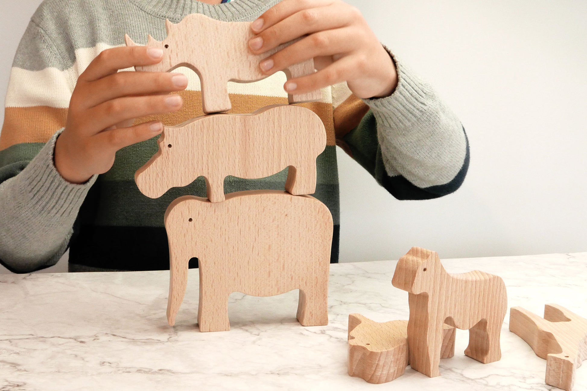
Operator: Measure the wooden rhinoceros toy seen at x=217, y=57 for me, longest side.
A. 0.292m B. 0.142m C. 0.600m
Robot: B
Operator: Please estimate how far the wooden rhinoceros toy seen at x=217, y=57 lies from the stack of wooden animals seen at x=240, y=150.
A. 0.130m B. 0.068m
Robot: B
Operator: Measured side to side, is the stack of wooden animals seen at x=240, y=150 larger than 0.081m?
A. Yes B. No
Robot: A
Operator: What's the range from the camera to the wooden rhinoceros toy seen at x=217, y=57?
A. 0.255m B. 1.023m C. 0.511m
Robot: C
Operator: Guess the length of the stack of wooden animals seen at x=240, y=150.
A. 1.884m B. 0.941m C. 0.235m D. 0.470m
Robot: C
